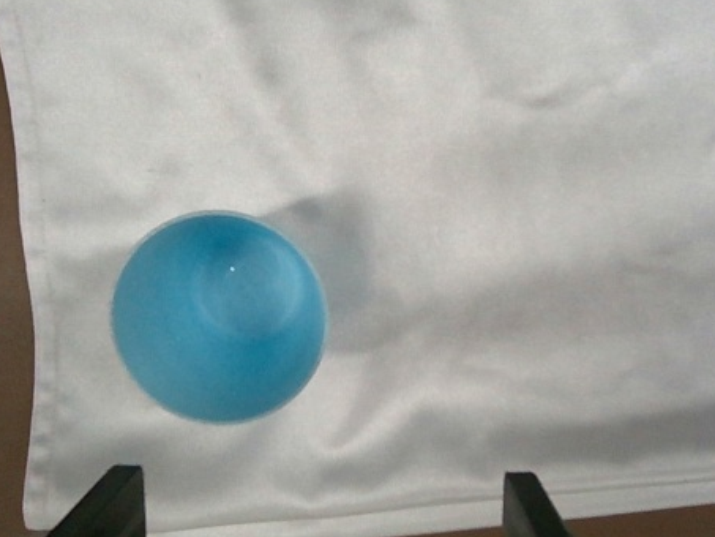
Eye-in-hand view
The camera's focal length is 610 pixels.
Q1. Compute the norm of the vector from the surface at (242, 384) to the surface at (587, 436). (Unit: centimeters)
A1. 18

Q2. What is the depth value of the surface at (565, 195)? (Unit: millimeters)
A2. 297

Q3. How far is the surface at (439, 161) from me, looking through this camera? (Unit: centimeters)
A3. 29

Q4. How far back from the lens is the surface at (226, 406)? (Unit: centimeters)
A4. 22

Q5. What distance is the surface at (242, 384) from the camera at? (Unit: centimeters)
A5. 23

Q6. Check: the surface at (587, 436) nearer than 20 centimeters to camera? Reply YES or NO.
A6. NO.

